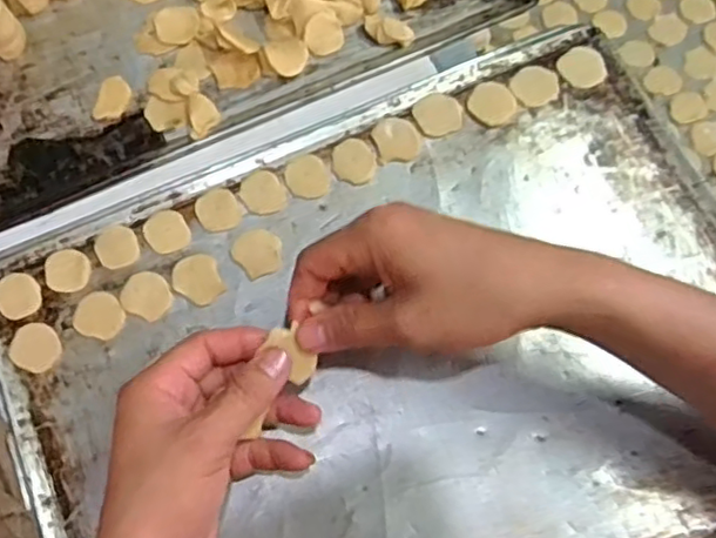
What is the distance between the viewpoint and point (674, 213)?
48.2 centimetres

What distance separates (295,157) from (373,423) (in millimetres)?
184

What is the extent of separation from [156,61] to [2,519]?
1.089 ft

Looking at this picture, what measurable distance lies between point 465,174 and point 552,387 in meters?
0.147

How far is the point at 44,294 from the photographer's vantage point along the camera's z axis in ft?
1.437

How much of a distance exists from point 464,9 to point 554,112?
0.343 feet

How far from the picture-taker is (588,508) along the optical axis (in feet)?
1.350

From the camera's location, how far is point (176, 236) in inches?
18.00

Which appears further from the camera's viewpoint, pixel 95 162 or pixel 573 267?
pixel 95 162

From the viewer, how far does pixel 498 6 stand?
0.536 m

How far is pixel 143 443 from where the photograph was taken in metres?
0.319

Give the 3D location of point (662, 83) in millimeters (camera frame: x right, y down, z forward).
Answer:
(263, -161, 685)

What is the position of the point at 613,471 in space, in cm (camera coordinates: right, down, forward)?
(14.2, 11.7, 42.2)

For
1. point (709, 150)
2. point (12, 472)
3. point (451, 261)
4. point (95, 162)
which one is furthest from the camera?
point (709, 150)

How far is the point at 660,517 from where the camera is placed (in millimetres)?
412

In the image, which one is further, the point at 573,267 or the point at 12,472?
the point at 12,472

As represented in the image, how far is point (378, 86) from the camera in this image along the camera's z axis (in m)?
0.511

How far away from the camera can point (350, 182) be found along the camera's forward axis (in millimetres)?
479

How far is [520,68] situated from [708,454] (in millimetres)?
270

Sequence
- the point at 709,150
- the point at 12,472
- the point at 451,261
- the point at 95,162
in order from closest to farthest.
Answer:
1. the point at 451,261
2. the point at 12,472
3. the point at 95,162
4. the point at 709,150

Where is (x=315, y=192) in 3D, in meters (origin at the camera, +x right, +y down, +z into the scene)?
(-0.031, -0.050, 0.474)

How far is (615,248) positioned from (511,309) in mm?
170

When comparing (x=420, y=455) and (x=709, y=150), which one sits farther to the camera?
(x=709, y=150)
